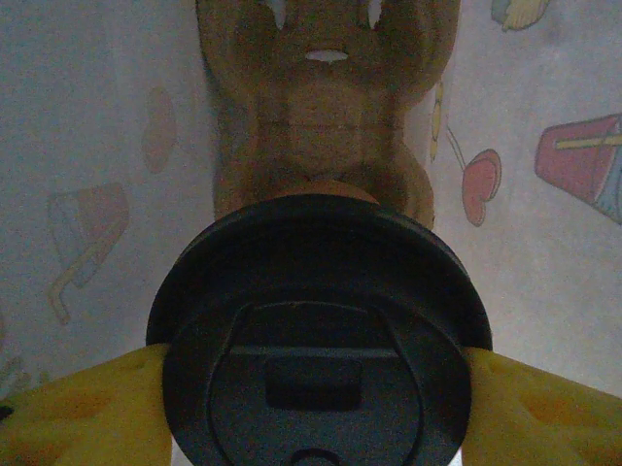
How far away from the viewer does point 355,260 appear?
0.078 metres

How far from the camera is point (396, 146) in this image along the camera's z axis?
6.82 inches

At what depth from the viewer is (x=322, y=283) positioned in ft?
0.232

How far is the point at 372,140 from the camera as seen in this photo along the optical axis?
6.78 inches

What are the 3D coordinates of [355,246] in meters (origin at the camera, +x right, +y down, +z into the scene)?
(0.010, 0.003, 0.082)

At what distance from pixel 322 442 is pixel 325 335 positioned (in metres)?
0.028

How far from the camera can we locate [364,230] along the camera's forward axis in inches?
3.26

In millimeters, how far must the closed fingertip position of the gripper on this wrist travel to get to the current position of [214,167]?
113

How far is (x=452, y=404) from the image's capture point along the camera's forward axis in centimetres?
7.8

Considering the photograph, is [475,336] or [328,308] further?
[475,336]

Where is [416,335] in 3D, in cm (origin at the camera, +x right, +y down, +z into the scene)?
(2.0, 2.0, 7.2)

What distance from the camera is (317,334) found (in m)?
0.072

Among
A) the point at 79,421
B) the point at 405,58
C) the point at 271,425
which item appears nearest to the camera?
the point at 79,421

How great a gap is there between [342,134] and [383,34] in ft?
0.145

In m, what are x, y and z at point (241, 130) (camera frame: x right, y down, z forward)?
(-0.033, -0.048, 0.179)

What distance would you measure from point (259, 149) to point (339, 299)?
4.90 inches

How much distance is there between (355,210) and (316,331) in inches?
1.06

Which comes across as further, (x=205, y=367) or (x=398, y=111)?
(x=398, y=111)

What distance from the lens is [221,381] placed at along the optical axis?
7.6 cm

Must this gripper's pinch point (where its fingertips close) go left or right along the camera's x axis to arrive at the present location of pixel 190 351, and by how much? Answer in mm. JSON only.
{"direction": "left", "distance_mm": 25}

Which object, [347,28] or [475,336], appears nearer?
[475,336]

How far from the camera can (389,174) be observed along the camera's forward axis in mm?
178

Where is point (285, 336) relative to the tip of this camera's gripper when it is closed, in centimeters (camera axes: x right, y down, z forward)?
(-0.6, -1.4, -2.1)

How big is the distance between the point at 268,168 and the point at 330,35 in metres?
0.064

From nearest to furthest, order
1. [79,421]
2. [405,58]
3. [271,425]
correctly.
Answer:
[79,421] < [271,425] < [405,58]

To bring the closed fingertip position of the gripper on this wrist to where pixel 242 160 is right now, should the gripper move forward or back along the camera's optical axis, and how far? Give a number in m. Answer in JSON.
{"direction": "forward", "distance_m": 0.089}
